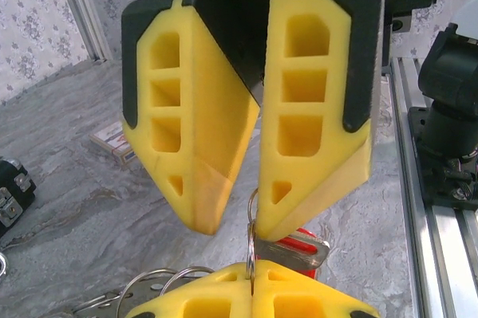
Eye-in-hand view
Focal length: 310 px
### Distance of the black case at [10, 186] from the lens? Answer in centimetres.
Around 34.9 cm

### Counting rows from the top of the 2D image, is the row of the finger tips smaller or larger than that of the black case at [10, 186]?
Larger

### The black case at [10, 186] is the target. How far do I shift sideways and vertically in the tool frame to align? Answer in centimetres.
26.9 cm to the left, 10.3 cm down

